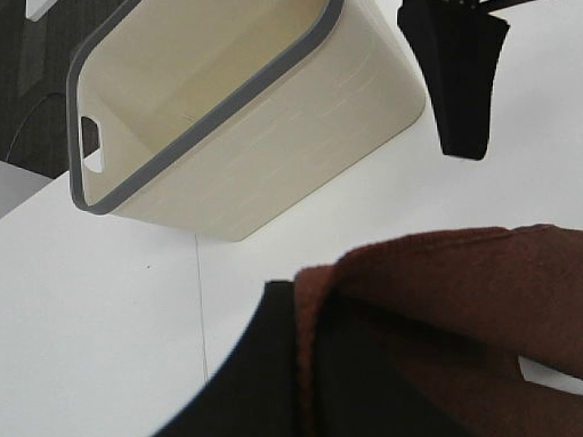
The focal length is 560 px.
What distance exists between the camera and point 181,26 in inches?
27.74

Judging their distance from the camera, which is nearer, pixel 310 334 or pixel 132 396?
pixel 310 334

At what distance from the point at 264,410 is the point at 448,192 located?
0.51 metres

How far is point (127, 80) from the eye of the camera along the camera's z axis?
29.43 inches

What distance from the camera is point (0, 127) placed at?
3.36 meters

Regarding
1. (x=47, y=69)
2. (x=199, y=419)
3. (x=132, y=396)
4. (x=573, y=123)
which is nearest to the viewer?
(x=199, y=419)

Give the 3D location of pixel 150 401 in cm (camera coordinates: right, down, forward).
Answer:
(-18.0, 23.1, 74.4)

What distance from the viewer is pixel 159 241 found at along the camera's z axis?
822 mm

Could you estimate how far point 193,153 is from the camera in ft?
1.75

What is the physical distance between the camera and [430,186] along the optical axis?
1.878ft

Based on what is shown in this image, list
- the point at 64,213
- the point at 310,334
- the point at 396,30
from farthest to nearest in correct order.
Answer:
the point at 64,213 > the point at 396,30 > the point at 310,334

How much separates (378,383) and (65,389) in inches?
34.86

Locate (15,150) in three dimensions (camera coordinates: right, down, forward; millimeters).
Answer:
(-1536, -383, 3143)

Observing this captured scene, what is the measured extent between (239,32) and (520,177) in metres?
0.41

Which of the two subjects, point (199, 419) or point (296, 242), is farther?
point (296, 242)

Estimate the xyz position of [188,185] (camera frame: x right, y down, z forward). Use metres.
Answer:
(-0.106, -0.034, 0.581)

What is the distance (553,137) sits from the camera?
50.8 cm

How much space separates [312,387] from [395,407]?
2.4 cm

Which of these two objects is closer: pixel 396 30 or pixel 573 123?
pixel 573 123

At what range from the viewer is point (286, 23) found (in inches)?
28.55

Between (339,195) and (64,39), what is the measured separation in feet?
9.93

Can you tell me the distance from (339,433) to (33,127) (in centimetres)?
337.1

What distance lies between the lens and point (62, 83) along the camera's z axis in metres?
3.02
